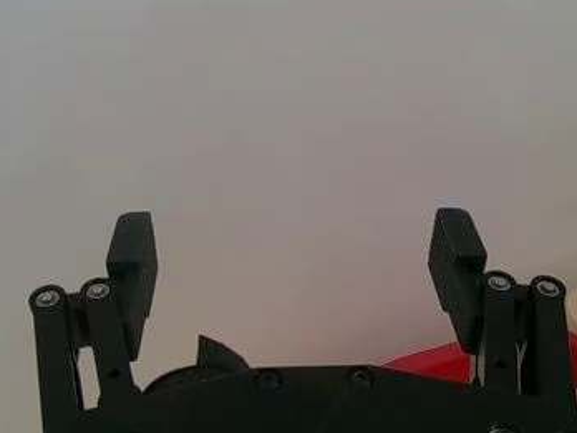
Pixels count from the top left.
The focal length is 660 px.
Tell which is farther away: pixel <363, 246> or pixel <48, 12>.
The more distant is pixel <363, 246>.
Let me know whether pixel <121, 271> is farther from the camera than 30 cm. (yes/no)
no
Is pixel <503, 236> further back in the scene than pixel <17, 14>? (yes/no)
yes
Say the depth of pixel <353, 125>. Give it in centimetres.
I'd estimate 42.0 cm.
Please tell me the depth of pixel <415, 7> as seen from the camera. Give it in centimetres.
Maybe 40.5 cm.
